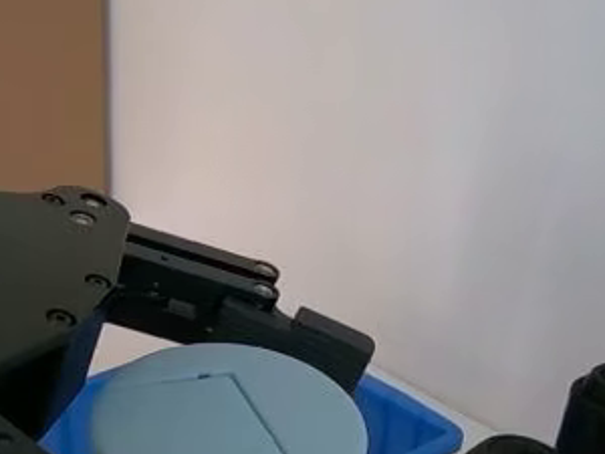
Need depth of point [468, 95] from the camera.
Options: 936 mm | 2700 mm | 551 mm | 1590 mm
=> 551 mm
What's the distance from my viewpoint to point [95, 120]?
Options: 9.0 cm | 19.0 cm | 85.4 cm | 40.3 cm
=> 85.4 cm
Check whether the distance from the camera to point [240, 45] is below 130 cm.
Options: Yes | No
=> Yes
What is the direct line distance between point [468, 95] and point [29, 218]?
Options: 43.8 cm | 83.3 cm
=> 43.8 cm
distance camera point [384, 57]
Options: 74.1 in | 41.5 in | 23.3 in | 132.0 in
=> 23.3 in
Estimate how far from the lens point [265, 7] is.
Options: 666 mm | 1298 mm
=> 666 mm
